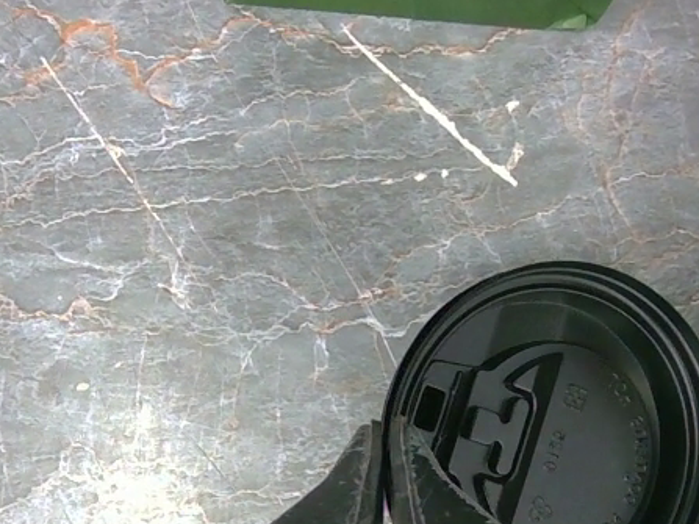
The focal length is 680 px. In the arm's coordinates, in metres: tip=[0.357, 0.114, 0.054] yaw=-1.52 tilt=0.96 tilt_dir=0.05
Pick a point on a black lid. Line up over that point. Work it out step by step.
Black lid: at (555, 390)
Going straight down, the gripper lands at: (386, 432)
Offset right in the picture ~ 0.043 m
Offset up in the picture ~ 0.012 m
Picture right, in the arm's axes = (cos(yaw), sin(yaw)) = (cos(-1.52), sin(-1.52)) = (0.051, -0.999)
Picture up, in the arm's axes = (-sin(yaw), cos(yaw)) = (0.999, 0.051)
Move = offset right * picture right + offset up * picture up = 0.043 * (0.051, -0.999) + 0.012 * (0.999, 0.051) = (0.014, -0.042) m
Target = tip + move = (0.357, 0.114) + (0.014, -0.042) = (0.371, 0.072) m
Length of the move = sqrt(0.014**2 + (-0.042)**2) = 0.044 m
Lined up already (within 0.02 m)? 0.044 >= 0.02, so no
